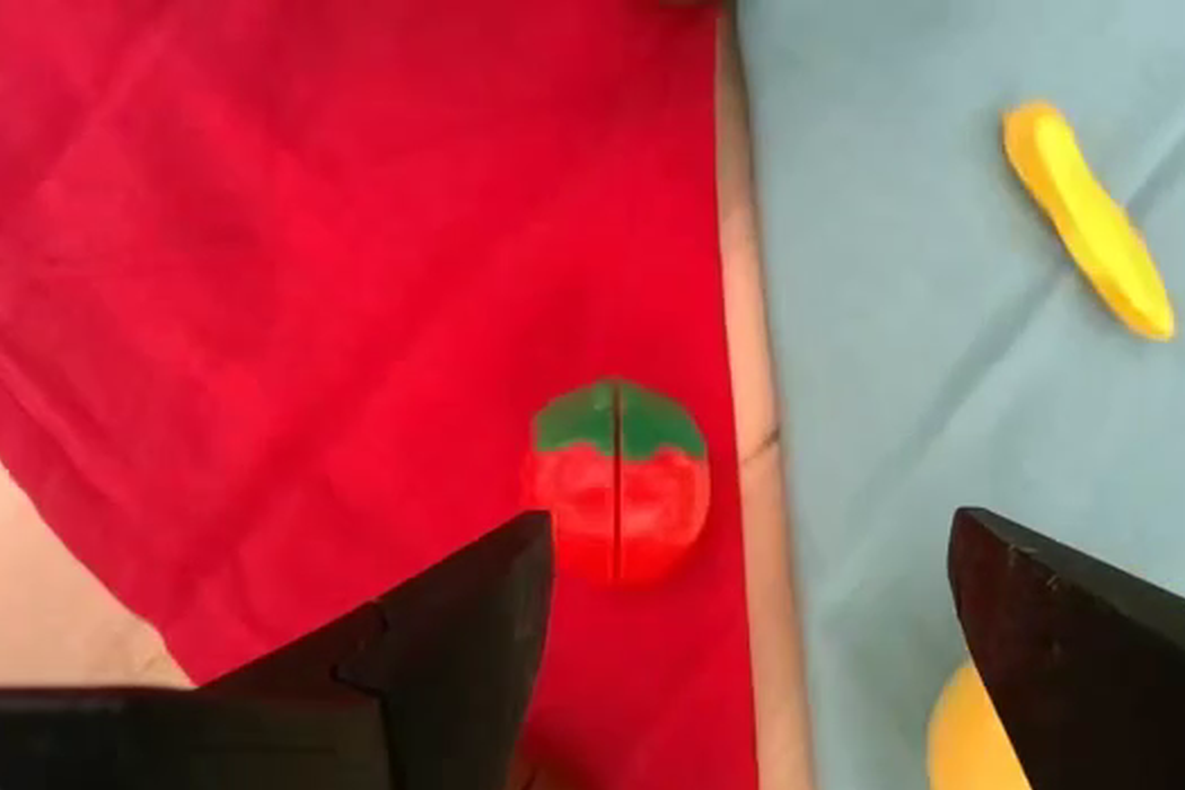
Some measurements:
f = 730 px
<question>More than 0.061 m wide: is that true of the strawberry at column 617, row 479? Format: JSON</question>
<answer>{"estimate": false}</answer>
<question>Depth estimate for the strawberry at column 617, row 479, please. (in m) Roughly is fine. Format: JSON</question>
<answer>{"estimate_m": 0.15}</answer>
